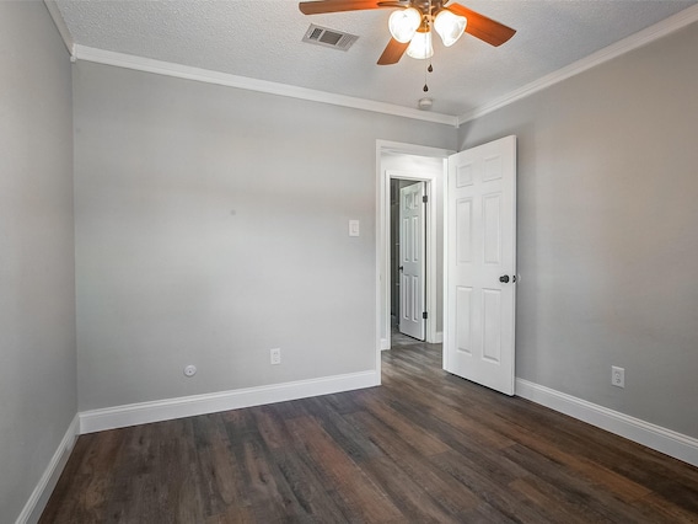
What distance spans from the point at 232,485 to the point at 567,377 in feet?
7.88

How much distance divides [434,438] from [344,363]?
1.13m

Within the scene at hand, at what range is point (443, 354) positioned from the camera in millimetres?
4255

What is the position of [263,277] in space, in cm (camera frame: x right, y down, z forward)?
(-68, 12, 313)

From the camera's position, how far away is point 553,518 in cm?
171

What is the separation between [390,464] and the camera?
221 centimetres

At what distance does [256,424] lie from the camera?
277cm

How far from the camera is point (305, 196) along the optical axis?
10.7 ft

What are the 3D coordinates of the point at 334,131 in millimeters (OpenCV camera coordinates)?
(-119, -1134, 3369)

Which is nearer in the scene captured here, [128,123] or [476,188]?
[128,123]

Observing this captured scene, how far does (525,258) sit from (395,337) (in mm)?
2667

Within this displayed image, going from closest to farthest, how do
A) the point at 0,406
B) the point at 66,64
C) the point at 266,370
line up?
1. the point at 0,406
2. the point at 66,64
3. the point at 266,370

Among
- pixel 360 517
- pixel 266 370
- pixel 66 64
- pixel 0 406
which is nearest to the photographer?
pixel 0 406

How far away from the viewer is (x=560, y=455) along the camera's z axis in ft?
7.39

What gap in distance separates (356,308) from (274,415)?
3.65ft

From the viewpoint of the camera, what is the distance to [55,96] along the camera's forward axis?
7.47 feet

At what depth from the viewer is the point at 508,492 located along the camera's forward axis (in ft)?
6.28

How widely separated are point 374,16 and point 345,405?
106 inches

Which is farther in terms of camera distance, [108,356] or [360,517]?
[108,356]

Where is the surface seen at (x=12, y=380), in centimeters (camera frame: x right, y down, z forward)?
(-134, 47, 160)

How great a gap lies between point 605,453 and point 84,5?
392 cm

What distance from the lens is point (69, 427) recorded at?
2407 millimetres

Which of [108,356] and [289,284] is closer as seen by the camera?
[108,356]
